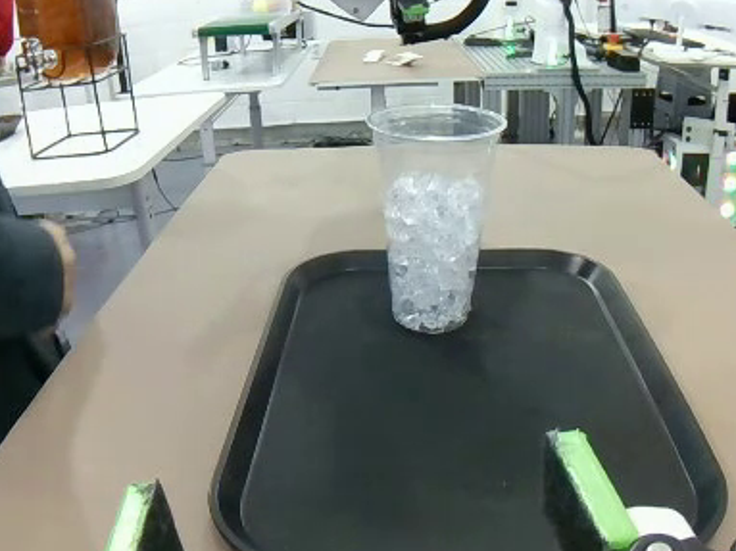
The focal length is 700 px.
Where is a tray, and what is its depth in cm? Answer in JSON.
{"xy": [293, 423], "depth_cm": 41.0}
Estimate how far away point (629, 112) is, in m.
2.369
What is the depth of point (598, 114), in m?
2.506
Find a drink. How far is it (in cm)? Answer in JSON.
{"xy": [66, 10], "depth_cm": 94.3}
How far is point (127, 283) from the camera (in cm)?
60.0
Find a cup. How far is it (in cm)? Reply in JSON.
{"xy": [435, 229], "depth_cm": 44.6}
